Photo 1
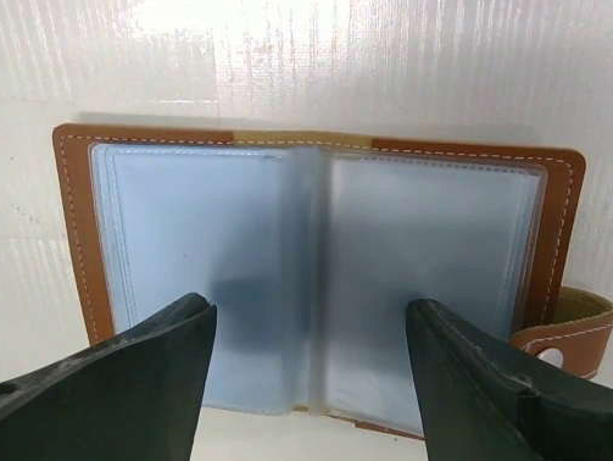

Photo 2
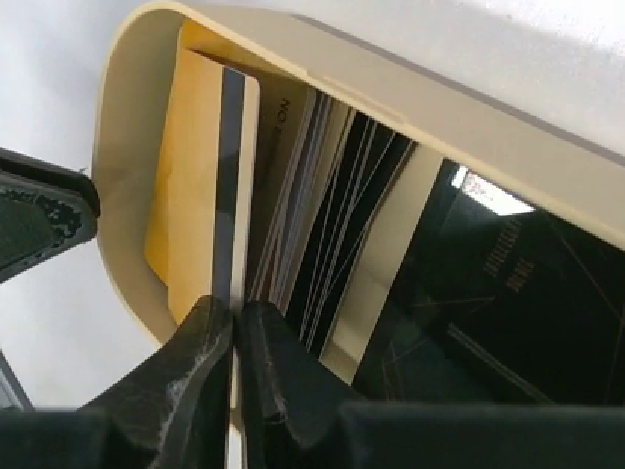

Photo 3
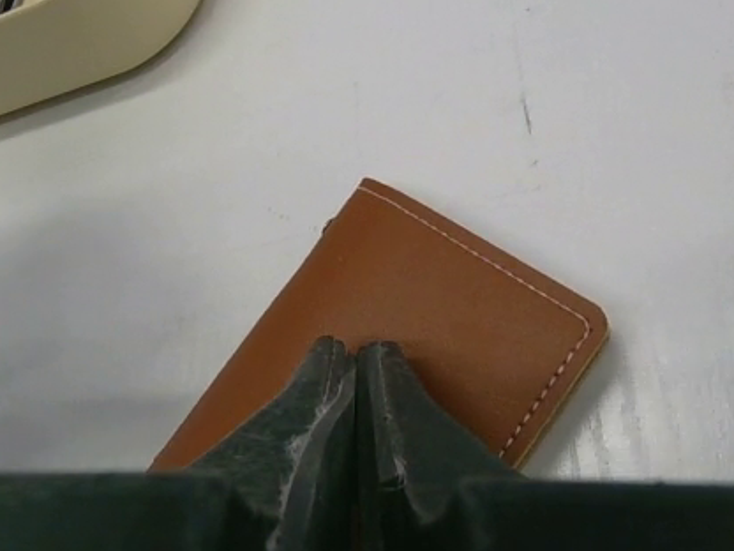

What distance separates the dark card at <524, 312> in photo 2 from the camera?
About 14.0 cm from the camera.
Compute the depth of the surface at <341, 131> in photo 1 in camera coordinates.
Estimated at 14.9 cm.
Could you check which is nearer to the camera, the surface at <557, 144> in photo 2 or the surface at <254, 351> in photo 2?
The surface at <254, 351> in photo 2 sits closer.
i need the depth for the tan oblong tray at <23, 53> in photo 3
22.7 cm, roughly.
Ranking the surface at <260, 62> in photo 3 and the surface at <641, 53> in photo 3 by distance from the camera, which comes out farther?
I'd go with the surface at <260, 62> in photo 3.
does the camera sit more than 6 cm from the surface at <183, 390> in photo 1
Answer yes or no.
Yes
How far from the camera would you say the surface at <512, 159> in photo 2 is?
10.5 cm, roughly.
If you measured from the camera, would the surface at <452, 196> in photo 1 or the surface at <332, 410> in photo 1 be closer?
It's the surface at <452, 196> in photo 1.
